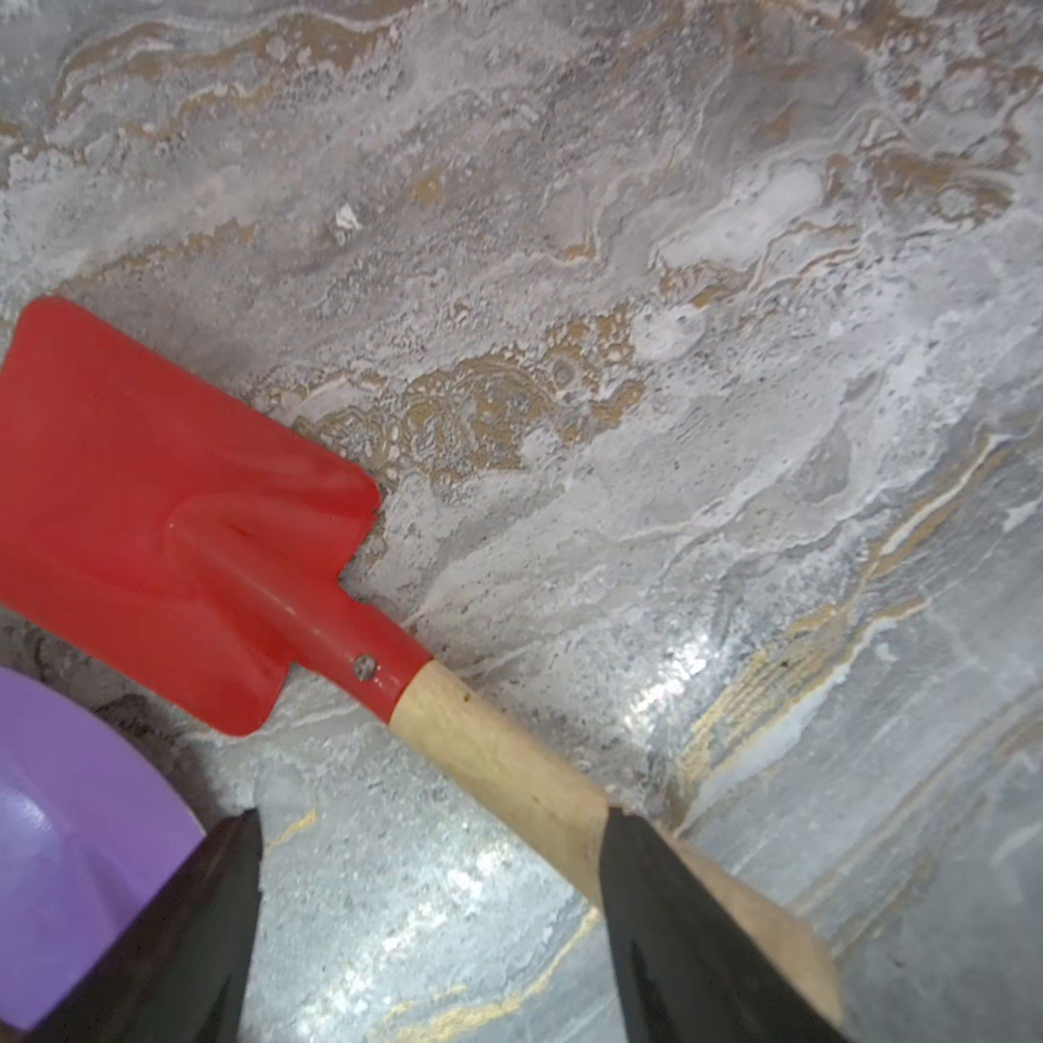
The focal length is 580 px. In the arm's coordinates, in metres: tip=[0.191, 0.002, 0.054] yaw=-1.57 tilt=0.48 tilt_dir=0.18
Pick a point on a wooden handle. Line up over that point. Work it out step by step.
Wooden handle: pixel (542, 798)
Where the gripper would land: (452, 773)
Error right in the picture ~ 0.018 m
Error up in the picture ~ -0.002 m
Picture right, in the arm's axes = (cos(yaw), sin(yaw)) = (cos(-1.57), sin(-1.57)) = (0.001, -1.000)
Picture up, in the arm's axes = (-sin(yaw), cos(yaw)) = (1.000, 0.001)
Move = error right * picture right + error up * picture up = 0.018 * (0.001, -1.000) + (-0.002) * (1.000, 0.001) = (-0.002, -0.018) m
Target = tip + move = (0.191, 0.002) + (-0.002, -0.018) = (0.189, -0.016) m
Length of the move = sqrt((-0.002)**2 + (-0.018)**2) = 0.018 m
Already lined up (within 0.02 m)? 0.018 < 0.02, so yes
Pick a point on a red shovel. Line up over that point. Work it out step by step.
Red shovel: pixel (131, 508)
Where the gripper would land: (452, 773)
Error right in the picture ~ -0.079 m
Error up in the picture ~ 0.052 m
Picture right, in the arm's axes = (cos(yaw), sin(yaw)) = (cos(-1.57), sin(-1.57)) = (0.001, -1.000)
Picture up, in the arm's axes = (-sin(yaw), cos(yaw)) = (1.000, 0.001)
Move = error right * picture right + error up * picture up = -0.079 * (0.001, -1.000) + 0.052 * (1.000, 0.001) = (0.052, 0.079) m
Target = tip + move = (0.191, 0.002) + (0.052, 0.079) = (0.243, 0.081) m
Length of the move = sqrt(0.052**2 + 0.079**2) = 0.095 m
Already lined up (within 0.02 m)? 0.095 >= 0.02, so no
